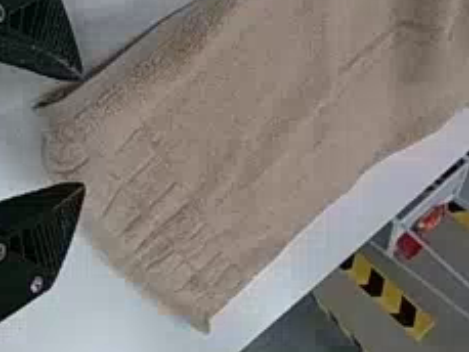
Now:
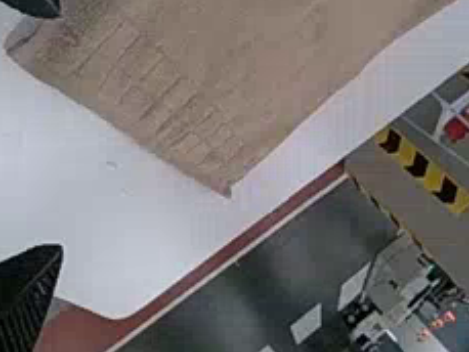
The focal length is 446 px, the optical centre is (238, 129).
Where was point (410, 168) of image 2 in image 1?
[366, 287]
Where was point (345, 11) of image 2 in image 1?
[209, 205]
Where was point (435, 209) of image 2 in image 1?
[395, 333]
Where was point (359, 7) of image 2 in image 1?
[230, 197]
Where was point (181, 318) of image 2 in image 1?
out of view
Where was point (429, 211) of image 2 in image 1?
[390, 336]
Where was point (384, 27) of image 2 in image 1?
[272, 211]
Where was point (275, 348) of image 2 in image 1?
out of view
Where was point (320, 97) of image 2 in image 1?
[197, 297]
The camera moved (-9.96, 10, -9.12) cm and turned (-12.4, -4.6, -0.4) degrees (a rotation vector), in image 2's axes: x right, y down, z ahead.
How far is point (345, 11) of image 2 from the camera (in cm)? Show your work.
Match in image 1: (209, 205)
Lens distortion: small
Without the rotation = (209, 205) rotated by (12.4, 4.6, 0.4) degrees = (245, 108)
Parallax in x = 245 - 345 = -100 px
Pixels from centre = 245 - 238 = 7 px
Depth = (focal length × move right - pixels from centre × move ahead) / parallax = (446 × (-9.96) - 7 × (-9.12)) / (-100) = (-4442.16 - (-63.84)) / (-100) = -4378.32 / (-100) = 43.8 cm
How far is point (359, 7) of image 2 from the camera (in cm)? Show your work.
Match in image 1: (230, 197)
Lens distortion: small
Without the rotation = (230, 197) rotated by (12.4, 4.6, 0.4) degrees = (266, 100)
Parallax in x = 266 - 359 = -93 px
Pixels from centre = 266 - 238 = 28 px
Depth = (focal length × move right - pixels from centre × move ahead) / parallax = (446 × (-9.96) - 28 × (-9.12)) / (-93) = (-4442.16 - (-255.36)) / (-93) = -4186.8 / (-93) = 45.0 cm
